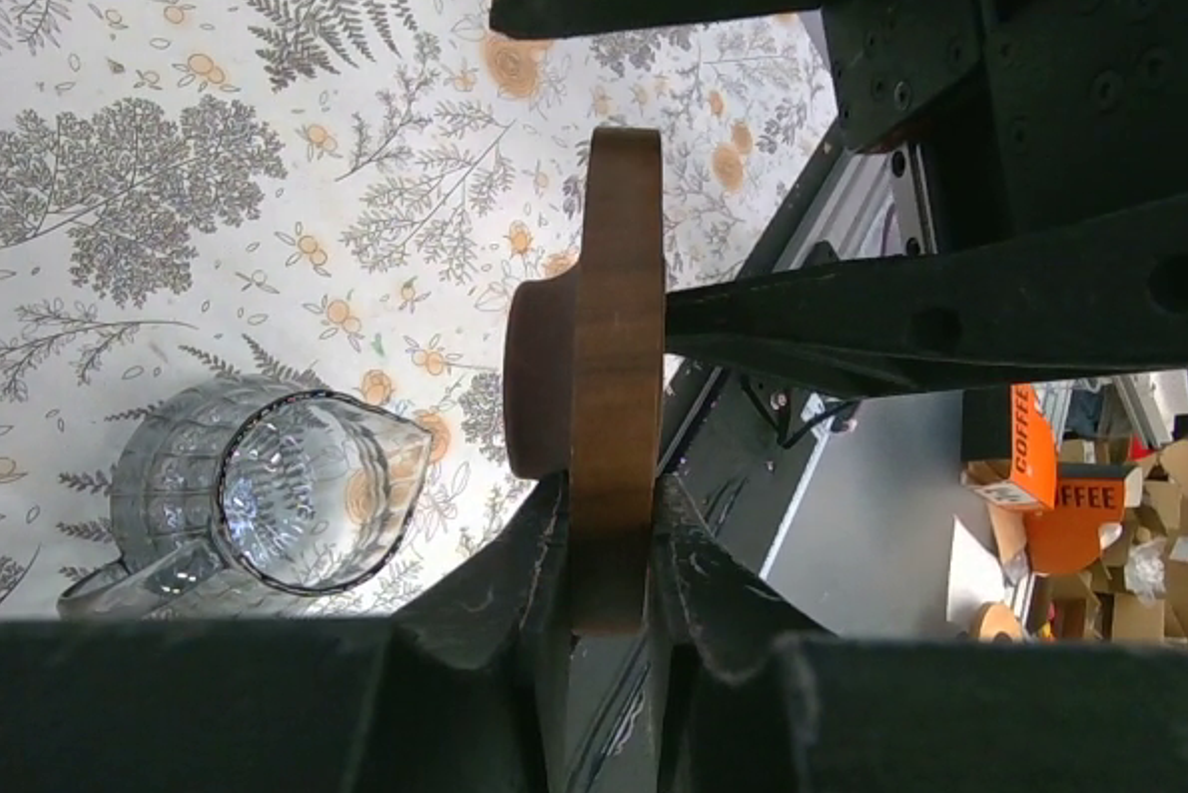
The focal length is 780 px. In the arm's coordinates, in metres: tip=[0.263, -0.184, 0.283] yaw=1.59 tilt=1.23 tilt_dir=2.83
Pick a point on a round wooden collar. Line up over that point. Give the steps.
Round wooden collar: at (586, 330)
Where the gripper would land: (280, 523)
Offset right in the picture ≈ -0.031 m (as if seen from straight overhead; perspective puts the point's pixel right of the landing spot)
Offset up in the picture ≈ 0.019 m
Picture right, in the arm's axes = (cos(yaw), sin(yaw)) = (cos(1.59), sin(1.59)) = (-0.019, 1.000)
Picture up, in the arm's axes = (-sin(yaw), cos(yaw)) = (-1.000, -0.019)
Move = offset right · picture right + offset up · picture up = -0.031 · (-0.019, 1.000) + 0.019 · (-1.000, -0.019) = (-0.018, -0.031) m
New position = tip + move = (0.263, -0.184) + (-0.018, -0.031) = (0.245, -0.215) m
Distance to move = √((-0.018)² + (-0.031)²) = 0.036 m
Lined up already (within 0.02 m)? 0.036 ≥ 0.02, so no
